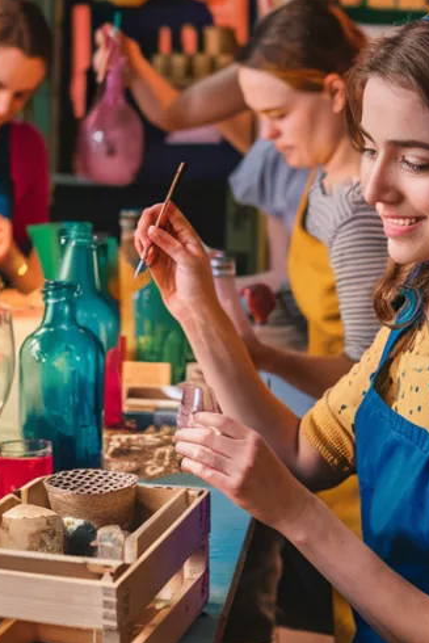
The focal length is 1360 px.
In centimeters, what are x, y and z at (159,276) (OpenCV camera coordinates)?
(-7, -6, 184)

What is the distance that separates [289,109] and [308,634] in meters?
1.58

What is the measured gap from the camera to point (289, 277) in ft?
10.6

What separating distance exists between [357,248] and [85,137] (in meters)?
2.70

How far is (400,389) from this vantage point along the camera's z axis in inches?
63.3

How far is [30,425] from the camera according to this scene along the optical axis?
5.85 feet

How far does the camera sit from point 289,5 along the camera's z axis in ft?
9.01

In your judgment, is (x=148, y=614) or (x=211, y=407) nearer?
(x=148, y=614)

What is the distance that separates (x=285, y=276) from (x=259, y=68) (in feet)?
3.47

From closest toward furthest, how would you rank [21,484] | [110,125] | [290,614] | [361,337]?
[21,484] < [361,337] < [290,614] < [110,125]

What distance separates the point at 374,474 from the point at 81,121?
12.3 feet

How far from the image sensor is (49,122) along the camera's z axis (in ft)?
16.6

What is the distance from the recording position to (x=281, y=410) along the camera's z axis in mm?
1888

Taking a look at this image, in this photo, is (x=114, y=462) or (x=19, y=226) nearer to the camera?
(x=114, y=462)

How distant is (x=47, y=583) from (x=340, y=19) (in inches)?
71.7

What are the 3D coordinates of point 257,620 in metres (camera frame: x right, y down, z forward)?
(0.10, 0.70, 3.19)

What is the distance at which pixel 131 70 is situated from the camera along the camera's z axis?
14.7 ft

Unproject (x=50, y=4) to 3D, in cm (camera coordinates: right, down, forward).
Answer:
(-60, -115, 496)

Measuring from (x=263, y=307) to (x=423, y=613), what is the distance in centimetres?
154

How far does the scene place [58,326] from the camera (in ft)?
5.83

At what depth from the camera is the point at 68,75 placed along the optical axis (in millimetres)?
5091

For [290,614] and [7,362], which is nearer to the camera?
[7,362]

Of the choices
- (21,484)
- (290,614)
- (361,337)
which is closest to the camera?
(21,484)
